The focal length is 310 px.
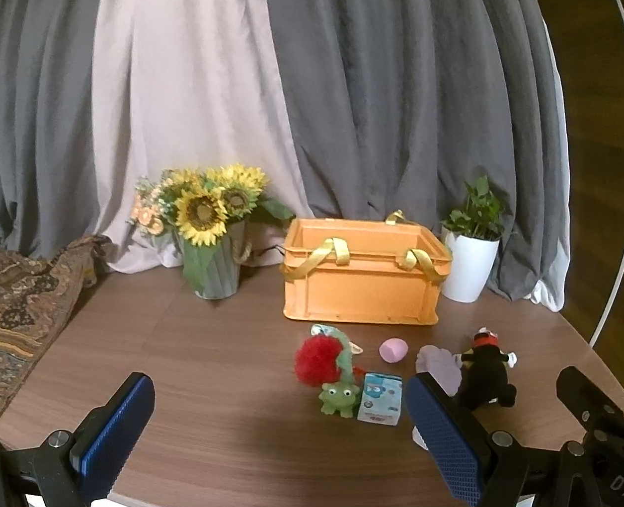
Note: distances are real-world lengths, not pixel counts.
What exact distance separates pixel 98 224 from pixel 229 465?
2.314ft

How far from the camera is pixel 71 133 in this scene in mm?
564

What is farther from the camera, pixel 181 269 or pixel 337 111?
pixel 181 269

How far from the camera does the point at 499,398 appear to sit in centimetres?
33.9

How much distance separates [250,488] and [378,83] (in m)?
0.750

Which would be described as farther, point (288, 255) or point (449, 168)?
point (449, 168)

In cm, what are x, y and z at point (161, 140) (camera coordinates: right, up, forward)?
(-32.7, 26.3, 59.3)

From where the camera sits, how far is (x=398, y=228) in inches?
25.41

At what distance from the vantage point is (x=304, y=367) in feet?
1.256

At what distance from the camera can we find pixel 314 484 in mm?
258

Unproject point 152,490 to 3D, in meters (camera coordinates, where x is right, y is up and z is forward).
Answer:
(-0.168, -0.254, 0.222)

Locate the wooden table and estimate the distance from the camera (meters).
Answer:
[204, 426], 0.319 meters

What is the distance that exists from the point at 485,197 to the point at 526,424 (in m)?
0.431

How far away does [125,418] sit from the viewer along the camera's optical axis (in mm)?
69

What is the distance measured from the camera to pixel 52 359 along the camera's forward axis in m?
0.380

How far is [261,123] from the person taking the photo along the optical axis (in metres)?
0.611

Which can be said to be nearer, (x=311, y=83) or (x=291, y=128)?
(x=311, y=83)

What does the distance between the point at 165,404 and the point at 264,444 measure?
152mm
